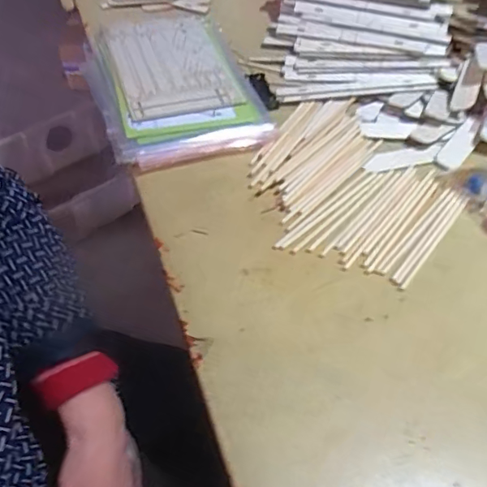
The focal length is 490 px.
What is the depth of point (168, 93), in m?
0.586
